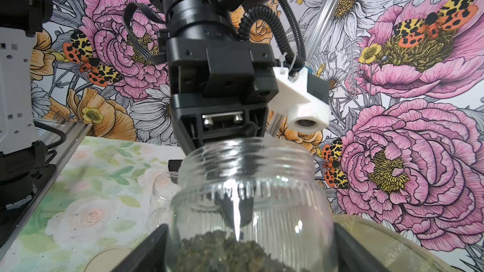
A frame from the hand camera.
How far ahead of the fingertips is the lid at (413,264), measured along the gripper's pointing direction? 93 millimeters
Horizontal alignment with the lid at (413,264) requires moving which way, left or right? right
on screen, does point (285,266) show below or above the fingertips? below
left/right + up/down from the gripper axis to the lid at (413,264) right by 242 millimeters, down by 197 millimeters
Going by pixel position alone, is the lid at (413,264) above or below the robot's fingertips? below
